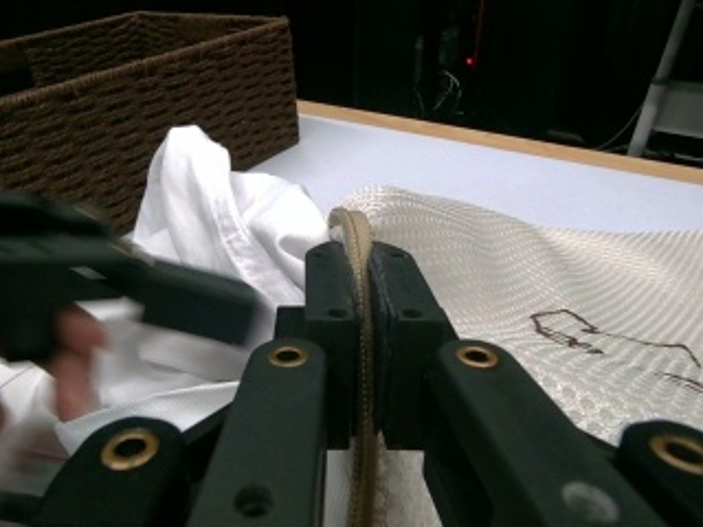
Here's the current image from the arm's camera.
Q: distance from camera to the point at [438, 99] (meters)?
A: 1.844 m
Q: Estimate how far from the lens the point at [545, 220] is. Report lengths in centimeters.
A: 35.4 cm
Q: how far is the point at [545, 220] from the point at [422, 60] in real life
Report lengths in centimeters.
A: 153.2 cm
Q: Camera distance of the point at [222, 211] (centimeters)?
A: 15.8 cm
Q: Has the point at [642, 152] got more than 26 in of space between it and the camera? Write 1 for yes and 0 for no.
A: 1
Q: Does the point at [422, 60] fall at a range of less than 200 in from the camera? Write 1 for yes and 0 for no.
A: 1
